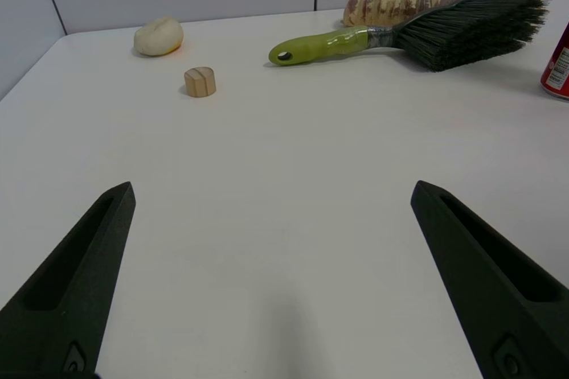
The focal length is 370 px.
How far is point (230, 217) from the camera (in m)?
0.260
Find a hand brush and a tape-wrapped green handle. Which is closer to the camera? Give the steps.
Hand brush: at (461, 33), depth ≈ 37.4 cm
Tape-wrapped green handle: at (350, 40), depth ≈ 42.5 cm
Compare the depths: 37.4 < 42.5
Answer: hand brush
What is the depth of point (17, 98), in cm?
43.4
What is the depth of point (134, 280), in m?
0.225
